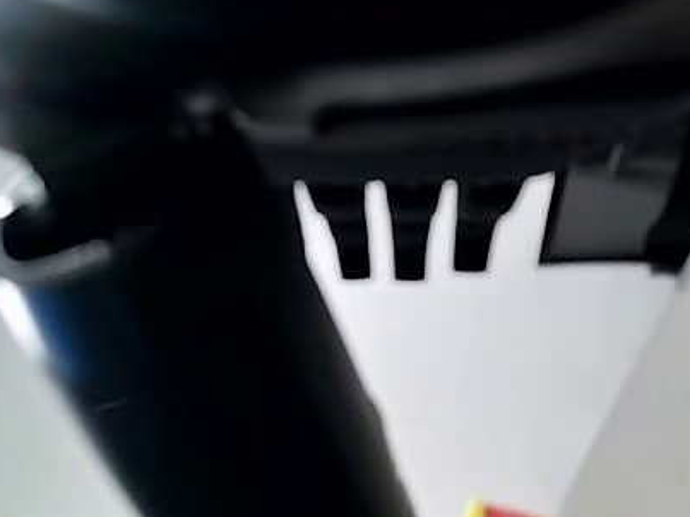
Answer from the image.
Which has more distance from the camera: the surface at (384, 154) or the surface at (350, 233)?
The surface at (350, 233)
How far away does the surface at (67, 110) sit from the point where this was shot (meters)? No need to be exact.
About 0.06 metres
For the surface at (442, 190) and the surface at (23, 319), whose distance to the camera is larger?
The surface at (442, 190)
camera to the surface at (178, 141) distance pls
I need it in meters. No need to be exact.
About 0.06 metres
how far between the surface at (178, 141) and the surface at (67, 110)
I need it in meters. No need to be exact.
About 0.01 metres
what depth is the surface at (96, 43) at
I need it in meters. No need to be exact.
About 0.05 metres
